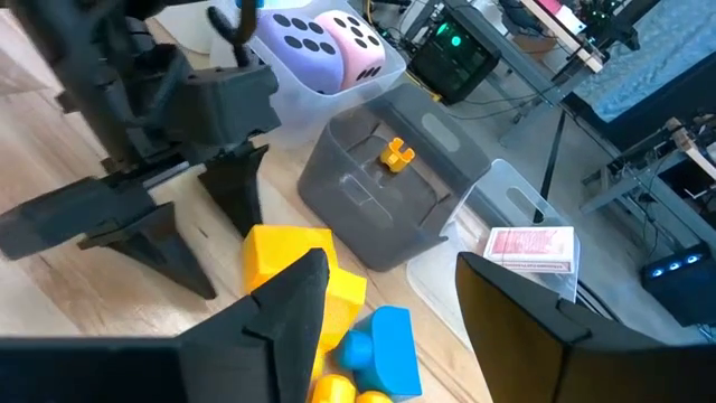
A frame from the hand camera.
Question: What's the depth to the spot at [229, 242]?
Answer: 11.0 inches

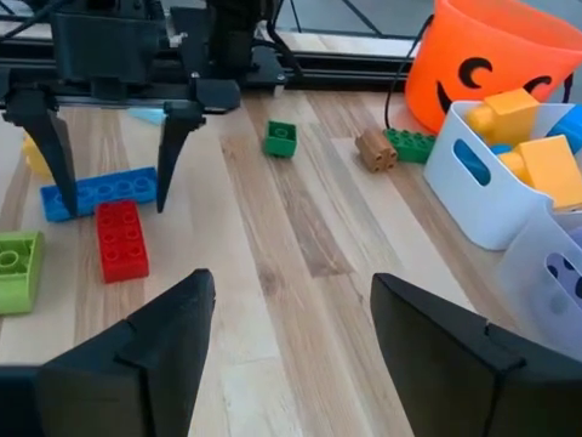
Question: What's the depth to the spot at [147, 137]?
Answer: 15.5 inches

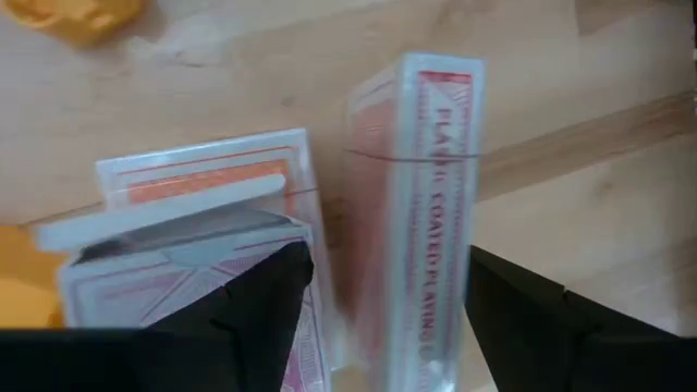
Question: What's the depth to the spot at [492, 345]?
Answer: 3.4 inches

